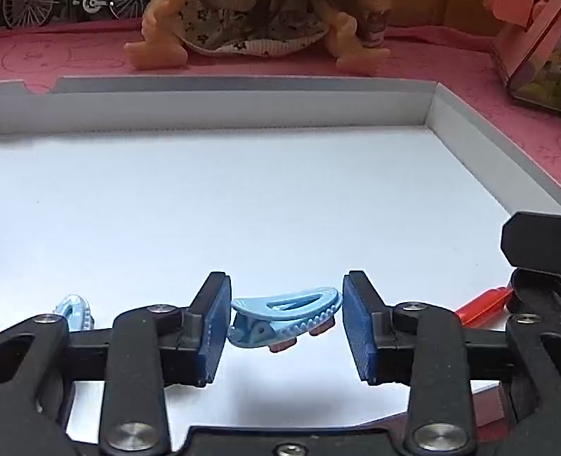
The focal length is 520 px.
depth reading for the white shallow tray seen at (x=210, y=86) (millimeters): 300
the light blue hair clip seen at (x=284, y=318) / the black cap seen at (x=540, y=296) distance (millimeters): 133
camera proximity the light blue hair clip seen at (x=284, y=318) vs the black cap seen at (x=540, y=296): light blue hair clip
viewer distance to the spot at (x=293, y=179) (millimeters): 282
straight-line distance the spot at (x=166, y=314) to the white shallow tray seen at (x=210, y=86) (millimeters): 220
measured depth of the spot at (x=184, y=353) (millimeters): 101
